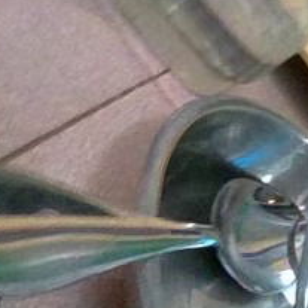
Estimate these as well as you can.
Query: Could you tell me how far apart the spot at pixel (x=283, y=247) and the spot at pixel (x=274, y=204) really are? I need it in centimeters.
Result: 1.5 centimeters
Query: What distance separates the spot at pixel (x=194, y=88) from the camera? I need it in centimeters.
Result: 24.4 centimeters
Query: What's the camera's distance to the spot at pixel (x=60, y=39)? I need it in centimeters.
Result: 20.2 centimeters
